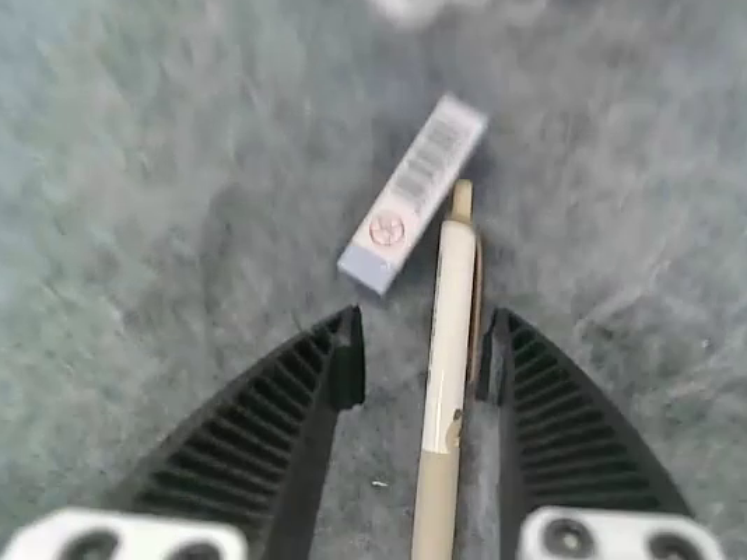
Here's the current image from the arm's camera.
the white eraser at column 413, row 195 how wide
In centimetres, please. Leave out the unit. 1.7
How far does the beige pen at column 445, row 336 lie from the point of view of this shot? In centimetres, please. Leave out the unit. 17.2
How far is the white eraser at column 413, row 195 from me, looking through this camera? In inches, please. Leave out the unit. 7.1
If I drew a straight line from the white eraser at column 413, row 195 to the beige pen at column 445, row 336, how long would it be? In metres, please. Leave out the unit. 0.041
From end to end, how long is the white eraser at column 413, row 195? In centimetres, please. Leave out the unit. 6.1
